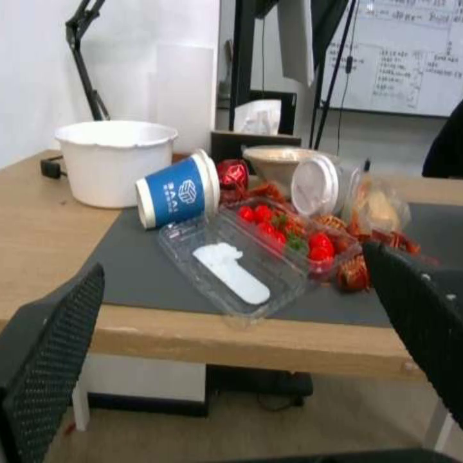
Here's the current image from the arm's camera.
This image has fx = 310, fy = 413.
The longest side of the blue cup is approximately 12.1 cm.
